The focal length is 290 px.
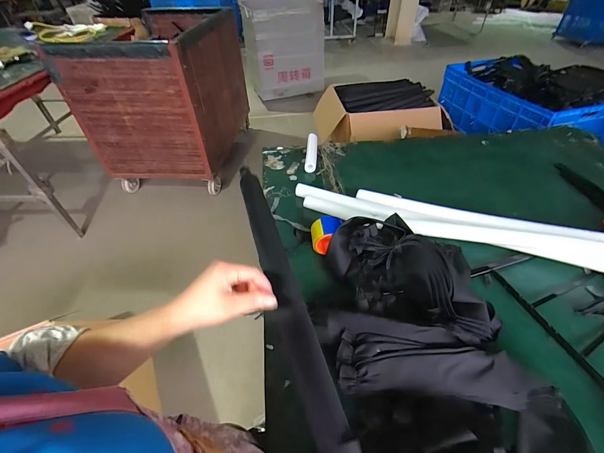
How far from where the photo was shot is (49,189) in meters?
1.702

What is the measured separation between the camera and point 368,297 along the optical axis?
684 mm

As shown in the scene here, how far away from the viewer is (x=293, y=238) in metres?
0.891

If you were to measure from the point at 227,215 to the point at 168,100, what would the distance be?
94.9cm

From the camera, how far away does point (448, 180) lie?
3.506ft

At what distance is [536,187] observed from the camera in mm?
1070

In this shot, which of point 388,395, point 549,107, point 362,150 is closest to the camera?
point 388,395

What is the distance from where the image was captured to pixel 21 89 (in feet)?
4.679

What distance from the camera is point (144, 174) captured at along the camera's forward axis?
2.045 metres

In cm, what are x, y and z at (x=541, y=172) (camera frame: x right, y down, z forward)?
(93.3, -20.9, 114.1)

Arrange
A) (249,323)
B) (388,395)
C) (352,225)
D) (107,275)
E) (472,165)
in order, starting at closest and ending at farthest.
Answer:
(388,395) → (352,225) → (472,165) → (249,323) → (107,275)

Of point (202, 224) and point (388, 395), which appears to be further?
point (202, 224)

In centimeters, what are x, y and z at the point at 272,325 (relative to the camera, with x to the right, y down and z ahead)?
(-7.0, 23.2, 68.3)

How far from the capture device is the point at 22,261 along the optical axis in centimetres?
207.6

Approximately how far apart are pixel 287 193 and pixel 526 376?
2.686ft

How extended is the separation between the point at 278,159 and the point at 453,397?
1020 mm

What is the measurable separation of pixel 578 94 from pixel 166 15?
2.897 metres

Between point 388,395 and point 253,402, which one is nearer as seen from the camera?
point 388,395

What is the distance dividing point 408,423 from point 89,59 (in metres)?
2.008

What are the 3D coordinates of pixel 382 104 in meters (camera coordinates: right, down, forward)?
(0.595, -0.910, 2.180)

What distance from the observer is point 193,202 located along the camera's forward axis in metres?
2.338

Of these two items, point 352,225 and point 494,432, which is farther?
point 352,225

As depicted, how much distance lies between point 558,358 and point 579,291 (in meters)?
0.225
